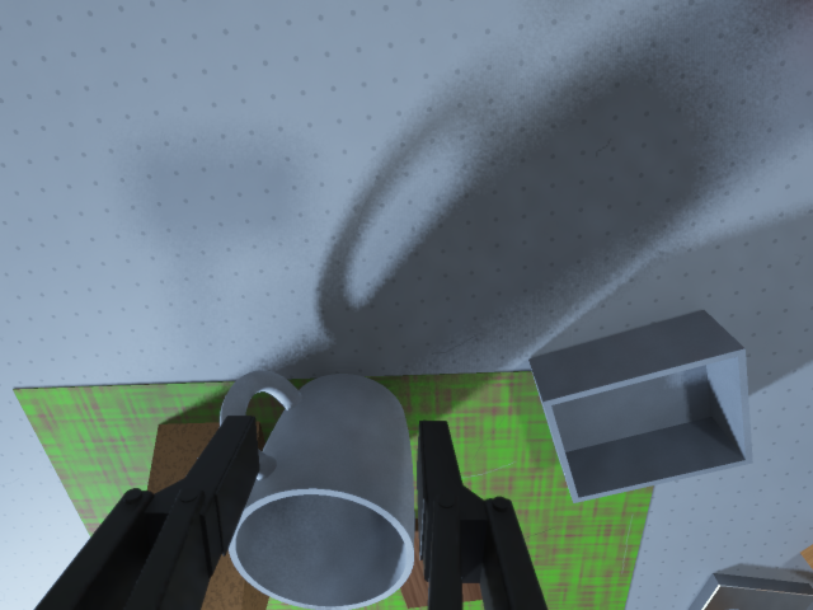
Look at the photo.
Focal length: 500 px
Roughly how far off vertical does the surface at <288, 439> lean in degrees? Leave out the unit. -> 2
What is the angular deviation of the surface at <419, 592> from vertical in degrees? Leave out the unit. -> 90
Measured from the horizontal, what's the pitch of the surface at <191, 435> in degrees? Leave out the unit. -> 52
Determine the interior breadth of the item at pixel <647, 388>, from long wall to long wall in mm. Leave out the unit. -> 63
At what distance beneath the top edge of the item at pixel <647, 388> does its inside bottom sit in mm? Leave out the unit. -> 31
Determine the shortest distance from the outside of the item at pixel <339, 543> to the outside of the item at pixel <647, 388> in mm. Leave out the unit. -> 67
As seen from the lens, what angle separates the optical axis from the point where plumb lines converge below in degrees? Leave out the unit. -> 28
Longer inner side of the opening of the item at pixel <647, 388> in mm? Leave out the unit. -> 80
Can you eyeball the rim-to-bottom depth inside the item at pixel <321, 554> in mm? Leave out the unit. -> 74
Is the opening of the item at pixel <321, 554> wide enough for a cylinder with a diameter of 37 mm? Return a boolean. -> true
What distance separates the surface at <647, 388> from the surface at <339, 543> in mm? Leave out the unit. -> 176
